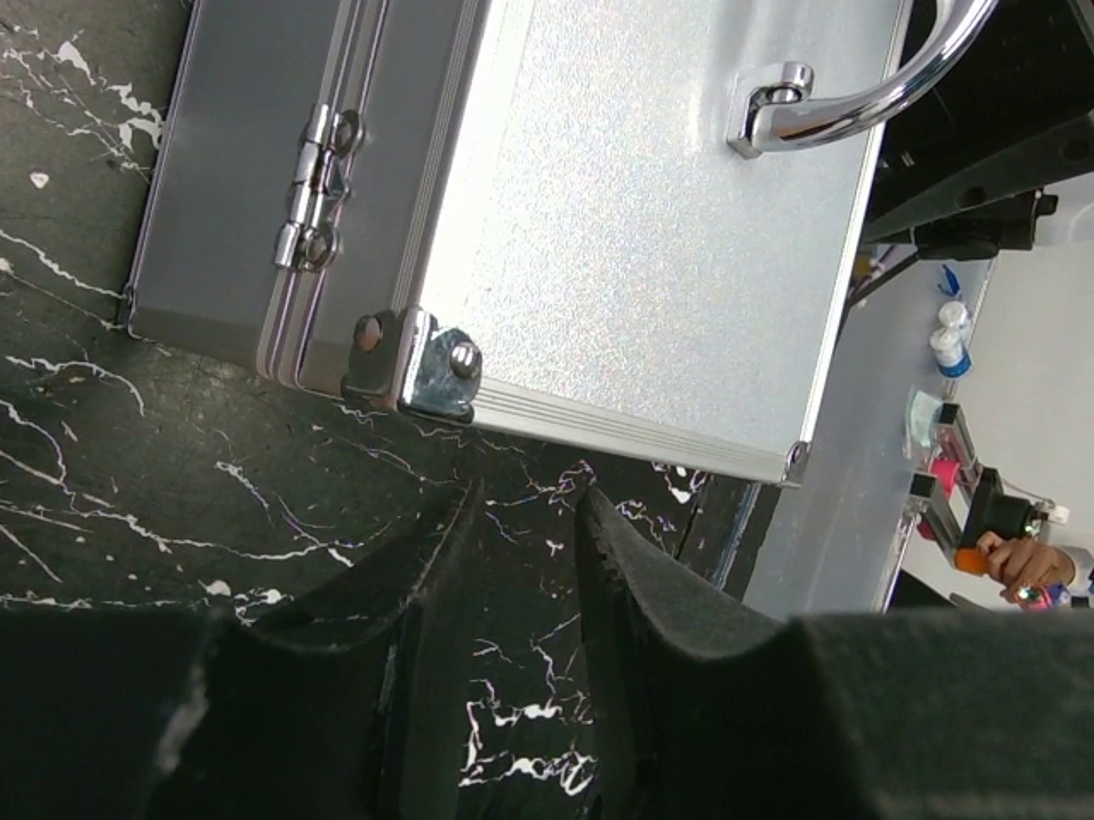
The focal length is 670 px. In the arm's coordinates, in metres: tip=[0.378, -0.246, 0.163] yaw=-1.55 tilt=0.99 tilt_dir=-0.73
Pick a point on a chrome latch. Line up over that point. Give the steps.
Chrome latch: pixel (332, 135)
Going straight down, the gripper lands at: (252, 409)
Error right in the picture ≈ -0.030 m (measured parallel to the ground, though from here the point appears right of the landing spot)
Error up in the picture ≈ 0.076 m
Picture right, in the arm's axes = (cos(yaw), sin(yaw)) = (cos(-1.55), sin(-1.55)) = (0.021, -1.000)
Picture up, in the arm's axes = (-sin(yaw), cos(yaw)) = (1.000, 0.021)
Move = error right × picture right + error up × picture up = -0.030 × (0.021, -1.000) + 0.076 × (1.000, 0.021) = (0.075, 0.032) m
Goal = tip + move = (0.378, -0.246) + (0.075, 0.032) = (0.453, -0.214) m
Distance to move = √(0.075² + 0.032²) = 0.082 m
Already lined up (within 0.02 m)? 0.082 ≥ 0.02, so no
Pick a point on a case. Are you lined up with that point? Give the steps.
Case: pixel (522, 238)
Going straight down, the gripper lands at: (252, 409)
Error right in the picture ≈ -0.018 m (measured parallel to the ground, though from here the point appears right of the landing spot)
Error up in the picture ≈ 0.055 m
Picture right, in the arm's axes = (cos(yaw), sin(yaw)) = (cos(-1.55), sin(-1.55)) = (0.021, -1.000)
Picture up, in the arm's axes = (-sin(yaw), cos(yaw)) = (1.000, 0.021)
Move = error right × picture right + error up × picture up = -0.018 × (0.021, -1.000) + 0.055 × (1.000, 0.021) = (0.055, 0.019) m
Goal = tip + move = (0.378, -0.246) + (0.055, 0.019) = (0.433, -0.227) m
Distance to move = √(0.055² + 0.019²) = 0.058 m
Lined up (within 0.02 m)? 0.058 ≥ 0.02, so no
